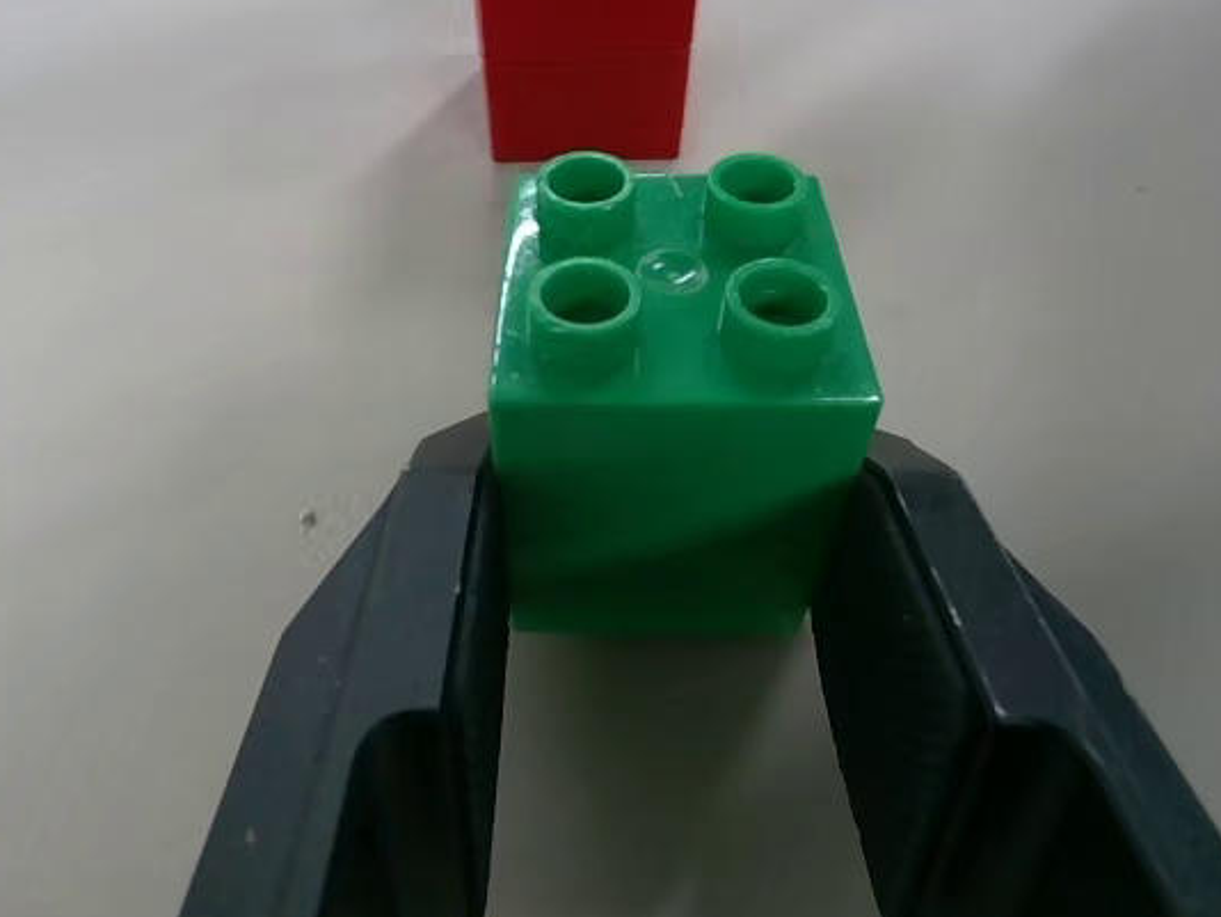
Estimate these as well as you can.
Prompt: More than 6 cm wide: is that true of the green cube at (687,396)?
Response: no

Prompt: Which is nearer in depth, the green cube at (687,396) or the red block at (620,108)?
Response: The green cube is closer to the camera.

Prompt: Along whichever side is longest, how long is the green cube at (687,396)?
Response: Looks like 4.9 cm.

